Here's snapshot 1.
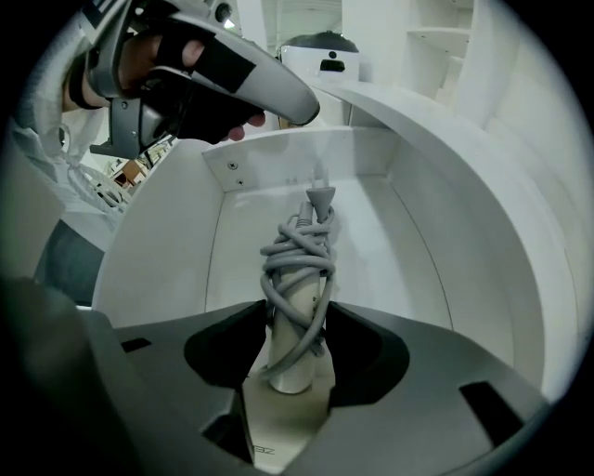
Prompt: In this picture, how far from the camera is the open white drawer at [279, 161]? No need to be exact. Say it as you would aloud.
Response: nineteen centimetres

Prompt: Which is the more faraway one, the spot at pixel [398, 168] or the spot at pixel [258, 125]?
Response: the spot at pixel [398, 168]

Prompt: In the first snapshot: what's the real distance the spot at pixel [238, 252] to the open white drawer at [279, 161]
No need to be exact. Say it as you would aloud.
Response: fourteen centimetres

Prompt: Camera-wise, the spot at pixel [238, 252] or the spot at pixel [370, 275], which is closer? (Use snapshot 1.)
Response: the spot at pixel [370, 275]

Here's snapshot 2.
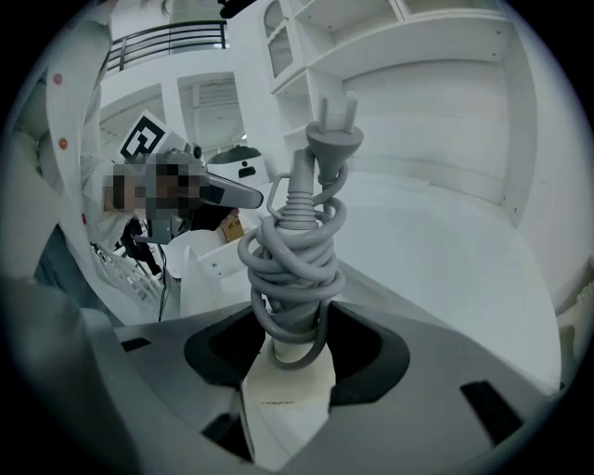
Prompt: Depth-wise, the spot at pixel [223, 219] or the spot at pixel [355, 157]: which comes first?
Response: the spot at pixel [223, 219]

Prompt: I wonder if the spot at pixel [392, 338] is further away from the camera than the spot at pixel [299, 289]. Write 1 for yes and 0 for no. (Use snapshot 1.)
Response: 0

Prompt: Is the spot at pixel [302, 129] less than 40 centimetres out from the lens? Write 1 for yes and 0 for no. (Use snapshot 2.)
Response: 0

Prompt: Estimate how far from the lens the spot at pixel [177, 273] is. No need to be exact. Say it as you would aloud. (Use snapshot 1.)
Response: ten centimetres

